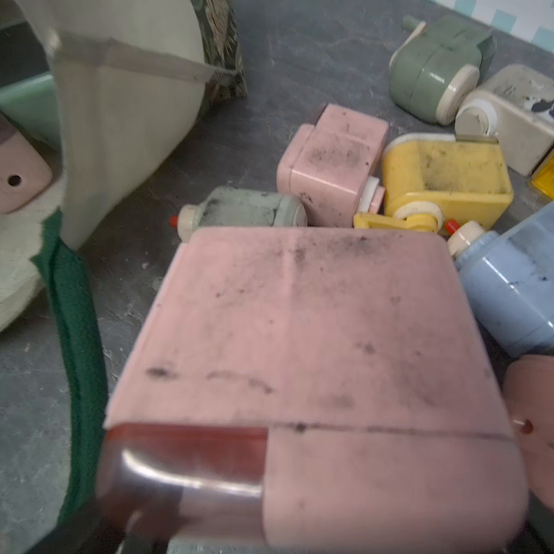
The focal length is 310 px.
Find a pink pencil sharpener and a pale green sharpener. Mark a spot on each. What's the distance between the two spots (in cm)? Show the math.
Pink pencil sharpener: at (335, 148), depth ≈ 22.8 cm
Pale green sharpener: at (439, 64), depth ≈ 28.4 cm
Difference across the image ≈ 13.6 cm
Depth difference = 28.4 - 22.8 = 5.6 cm
Straight-line distance = sqrt(difference across the image^2 + depth difference^2) = sqrt(13.6^2 + 5.6^2) = 14.7 cm
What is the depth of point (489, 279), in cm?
19.0
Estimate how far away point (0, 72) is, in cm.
23.1
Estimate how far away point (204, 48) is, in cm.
25.2
